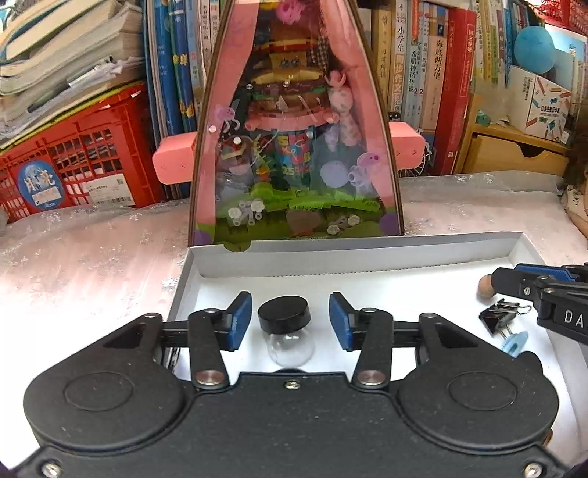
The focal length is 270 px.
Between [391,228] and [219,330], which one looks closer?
[219,330]

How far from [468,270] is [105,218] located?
0.375 m

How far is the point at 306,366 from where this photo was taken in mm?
156

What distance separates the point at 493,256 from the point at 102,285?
1.187 ft

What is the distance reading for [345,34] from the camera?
119 mm

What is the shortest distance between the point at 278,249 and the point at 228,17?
0.154 meters

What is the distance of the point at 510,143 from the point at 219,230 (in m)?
0.373

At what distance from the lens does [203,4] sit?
0.174 metres

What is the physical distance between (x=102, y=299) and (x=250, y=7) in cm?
23.8

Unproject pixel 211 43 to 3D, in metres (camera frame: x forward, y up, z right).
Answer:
(0.206, 0.178, -0.076)

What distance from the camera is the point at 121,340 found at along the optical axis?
0.074m

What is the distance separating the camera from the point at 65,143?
0.218 metres

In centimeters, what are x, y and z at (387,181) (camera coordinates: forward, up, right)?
(19.4, 3.8, 7.1)

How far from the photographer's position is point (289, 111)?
169 millimetres

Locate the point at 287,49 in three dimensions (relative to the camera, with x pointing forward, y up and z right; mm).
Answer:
(137, 109, -3)

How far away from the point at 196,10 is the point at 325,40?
0.483 feet

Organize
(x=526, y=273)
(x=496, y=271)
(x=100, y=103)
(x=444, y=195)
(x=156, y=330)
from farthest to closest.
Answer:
(x=444, y=195), (x=100, y=103), (x=496, y=271), (x=526, y=273), (x=156, y=330)

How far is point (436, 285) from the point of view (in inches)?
7.71

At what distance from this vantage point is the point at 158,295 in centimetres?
19.6

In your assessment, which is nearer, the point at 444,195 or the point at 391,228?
the point at 391,228

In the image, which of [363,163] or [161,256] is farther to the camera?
[161,256]

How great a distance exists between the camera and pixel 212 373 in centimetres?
6.2

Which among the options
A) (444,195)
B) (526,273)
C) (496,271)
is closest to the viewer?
(526,273)
